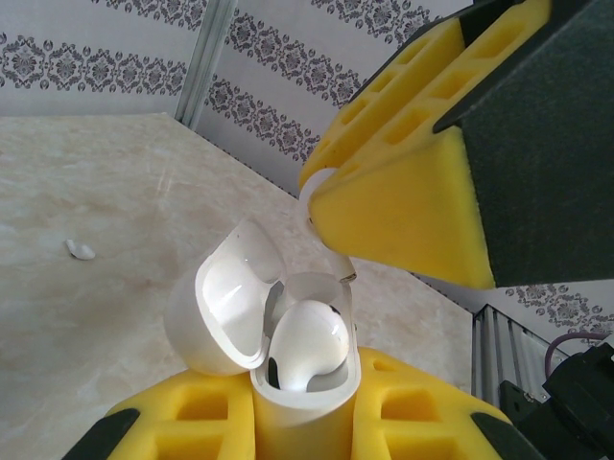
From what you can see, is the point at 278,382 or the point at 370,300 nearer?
the point at 278,382

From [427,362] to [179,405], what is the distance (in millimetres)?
463

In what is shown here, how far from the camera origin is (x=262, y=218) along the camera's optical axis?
0.59 m

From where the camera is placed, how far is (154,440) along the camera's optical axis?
56 mm

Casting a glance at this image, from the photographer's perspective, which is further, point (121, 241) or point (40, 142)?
point (40, 142)

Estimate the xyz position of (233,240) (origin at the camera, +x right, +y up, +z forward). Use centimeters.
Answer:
(-1.6, -0.2, 9.1)

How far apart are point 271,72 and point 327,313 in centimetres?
75.2

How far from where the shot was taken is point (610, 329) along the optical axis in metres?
0.62

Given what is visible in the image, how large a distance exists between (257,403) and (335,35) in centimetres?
72.3

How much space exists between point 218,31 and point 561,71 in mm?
812

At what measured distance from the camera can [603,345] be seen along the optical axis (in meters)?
0.35

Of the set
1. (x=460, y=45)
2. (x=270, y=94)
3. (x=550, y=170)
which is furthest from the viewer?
(x=270, y=94)

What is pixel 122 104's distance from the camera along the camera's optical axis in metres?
0.69

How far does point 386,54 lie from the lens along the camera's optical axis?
2.128 feet

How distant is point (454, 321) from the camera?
59.0cm

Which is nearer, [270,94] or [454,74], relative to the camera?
[454,74]

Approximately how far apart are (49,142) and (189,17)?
371 millimetres

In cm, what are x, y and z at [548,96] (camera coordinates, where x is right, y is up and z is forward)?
(4.1, 2.3, 6.2)

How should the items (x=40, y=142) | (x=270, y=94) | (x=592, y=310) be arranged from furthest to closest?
(x=270, y=94) > (x=592, y=310) > (x=40, y=142)

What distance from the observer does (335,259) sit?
10.1 cm

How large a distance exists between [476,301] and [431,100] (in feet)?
2.33

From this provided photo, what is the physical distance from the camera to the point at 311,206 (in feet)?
0.29

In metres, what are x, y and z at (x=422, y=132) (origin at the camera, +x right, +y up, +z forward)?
(0.023, 0.019, 0.070)
